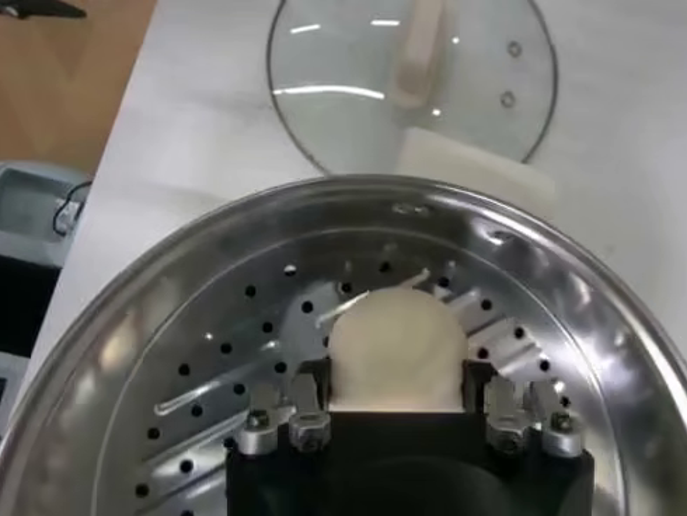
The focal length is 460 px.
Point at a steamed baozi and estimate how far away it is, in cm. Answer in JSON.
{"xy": [393, 351], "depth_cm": 22.2}
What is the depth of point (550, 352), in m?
0.246
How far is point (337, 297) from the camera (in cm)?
27.1
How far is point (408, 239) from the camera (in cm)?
26.7
